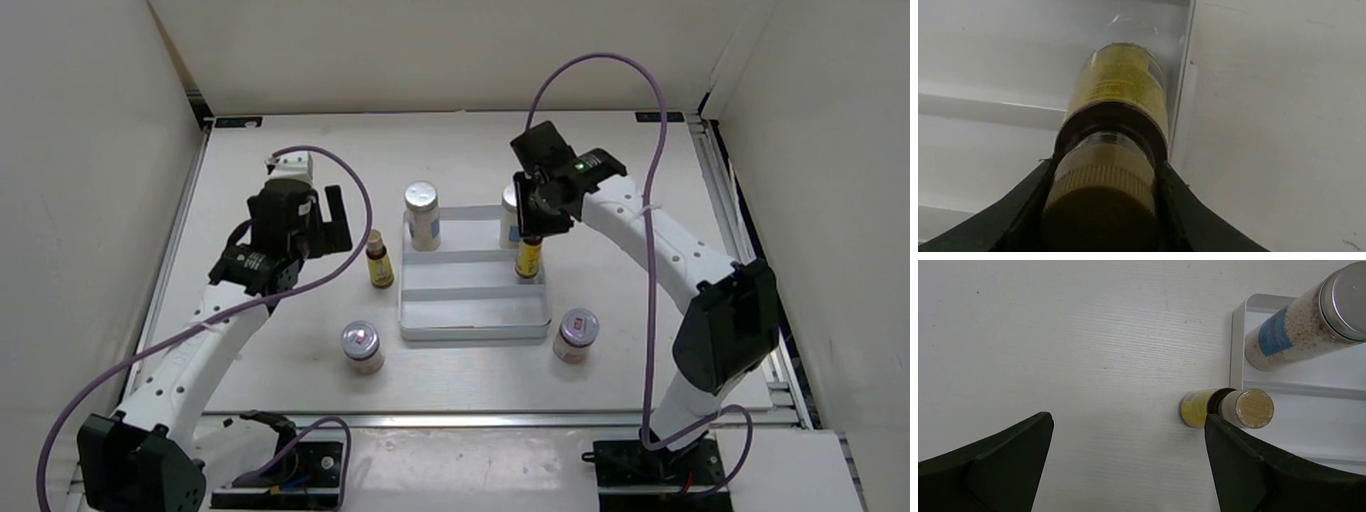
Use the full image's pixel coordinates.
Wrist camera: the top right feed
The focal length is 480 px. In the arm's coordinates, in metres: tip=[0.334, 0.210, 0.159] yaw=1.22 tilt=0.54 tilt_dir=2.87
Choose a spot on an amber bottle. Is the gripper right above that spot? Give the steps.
Amber bottle: at (1118, 80)
Where the gripper would land: (1107, 172)
Offset right in the image: about 0.001 m
Offset up in the image: about 0.022 m
Image right, in the arm's axes = (cos(yaw), sin(yaw)) = (cos(1.22), sin(1.22)) = (0.344, 0.939)
Image up, in the arm's axes = (-sin(yaw), cos(yaw)) = (-0.939, 0.344)
Move = offset right * image right + offset up * image up = 0.001 * (0.344, 0.939) + 0.022 * (-0.939, 0.344) = (-0.020, 0.009) m
New position = tip + move = (0.334, 0.210) + (-0.020, 0.009) = (0.314, 0.219) m
Distance to move = sqrt((-0.020)^2 + 0.009^2) = 0.022 m
Lined up (within 0.02 m)? 0.022 >= 0.02, so no
